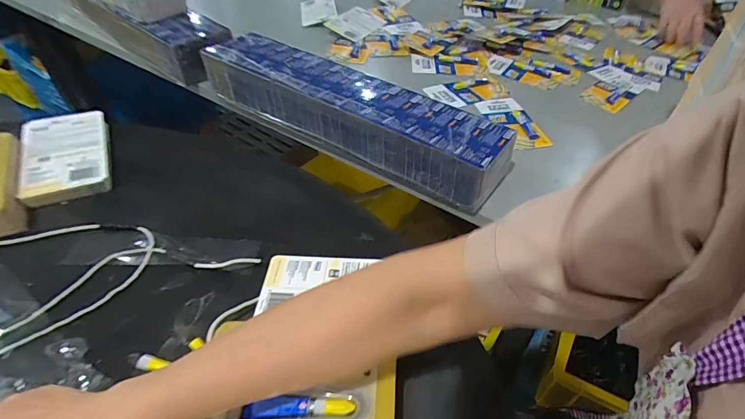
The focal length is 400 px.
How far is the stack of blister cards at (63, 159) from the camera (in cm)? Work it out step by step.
Edges: (64, 115), (64, 202)
True size ~ 12.0 cm
Apparent size = 202 - 115 = 87 px
Depth = focal length * true size / apparent size = 400 * 12.0 / 87 = 55.2 cm
